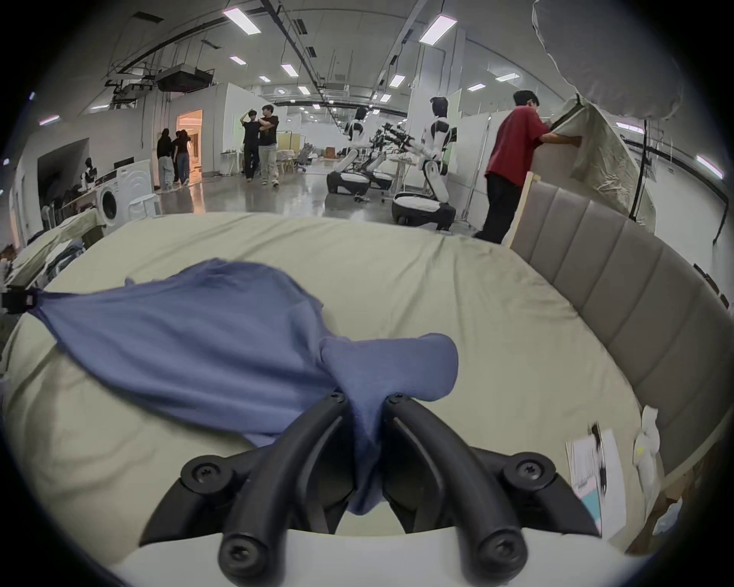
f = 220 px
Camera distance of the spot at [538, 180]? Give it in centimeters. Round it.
About 66cm from the camera.
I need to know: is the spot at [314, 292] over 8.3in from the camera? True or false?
True
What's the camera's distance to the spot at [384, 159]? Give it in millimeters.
That's 4271mm.
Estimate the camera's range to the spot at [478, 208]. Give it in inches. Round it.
106in, roughly.
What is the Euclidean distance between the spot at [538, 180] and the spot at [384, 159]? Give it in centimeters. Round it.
About 441cm apart.
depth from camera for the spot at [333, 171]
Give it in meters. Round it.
I'd say 3.37m.
